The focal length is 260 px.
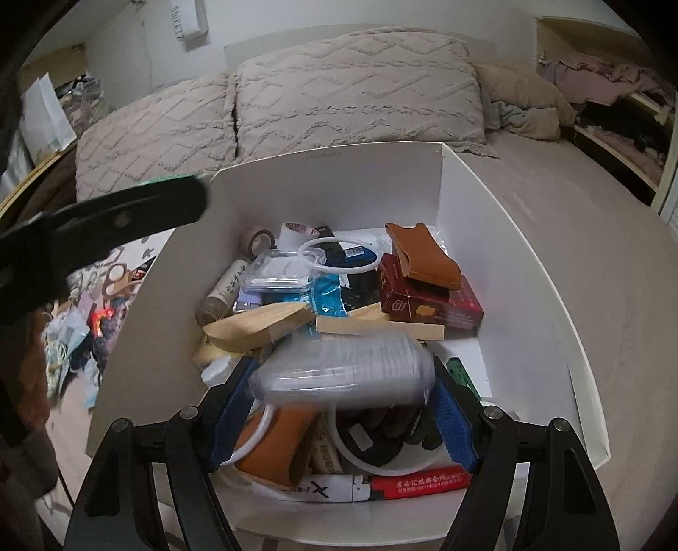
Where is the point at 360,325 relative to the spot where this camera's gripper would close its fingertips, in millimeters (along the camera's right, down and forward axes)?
(12, -14, 54)

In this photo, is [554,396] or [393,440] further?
[393,440]

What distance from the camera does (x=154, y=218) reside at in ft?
0.222

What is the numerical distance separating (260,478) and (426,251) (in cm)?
21.4

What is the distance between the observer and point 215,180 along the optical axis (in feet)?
0.811

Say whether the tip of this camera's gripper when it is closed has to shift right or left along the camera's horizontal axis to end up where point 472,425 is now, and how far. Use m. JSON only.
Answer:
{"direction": "right", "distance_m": 0.040}

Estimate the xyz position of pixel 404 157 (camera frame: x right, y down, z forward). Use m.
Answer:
(0.068, -0.147, 0.251)

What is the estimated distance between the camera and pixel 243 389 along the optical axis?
0.305 feet

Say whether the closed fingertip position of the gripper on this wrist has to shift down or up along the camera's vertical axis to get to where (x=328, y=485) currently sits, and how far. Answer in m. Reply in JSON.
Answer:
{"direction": "down", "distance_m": 0.087}

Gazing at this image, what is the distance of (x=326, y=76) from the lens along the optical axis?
0.485 meters

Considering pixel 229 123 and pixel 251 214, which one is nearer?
pixel 251 214

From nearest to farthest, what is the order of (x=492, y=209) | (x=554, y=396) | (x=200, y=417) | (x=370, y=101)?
(x=200, y=417) < (x=554, y=396) < (x=492, y=209) < (x=370, y=101)

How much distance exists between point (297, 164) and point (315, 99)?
404 mm

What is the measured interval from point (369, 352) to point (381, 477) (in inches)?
4.15

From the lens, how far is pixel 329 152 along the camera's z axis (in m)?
0.251

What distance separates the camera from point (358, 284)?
232 millimetres

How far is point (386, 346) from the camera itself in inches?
4.43

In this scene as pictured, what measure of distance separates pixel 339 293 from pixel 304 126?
50.1 centimetres

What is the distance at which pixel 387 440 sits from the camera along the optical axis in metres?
0.155

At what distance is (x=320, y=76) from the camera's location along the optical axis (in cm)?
48.5

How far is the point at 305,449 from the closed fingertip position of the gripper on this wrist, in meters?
0.058

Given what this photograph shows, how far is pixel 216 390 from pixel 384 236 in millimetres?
263

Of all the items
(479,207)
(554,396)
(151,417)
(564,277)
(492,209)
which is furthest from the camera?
(564,277)

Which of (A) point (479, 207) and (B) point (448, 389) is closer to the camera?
(B) point (448, 389)

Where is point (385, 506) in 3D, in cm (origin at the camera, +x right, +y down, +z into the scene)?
(2.9, 14.4, 13.1)

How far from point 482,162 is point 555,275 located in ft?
1.176

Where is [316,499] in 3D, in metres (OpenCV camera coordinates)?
(-0.016, 0.132, 0.130)
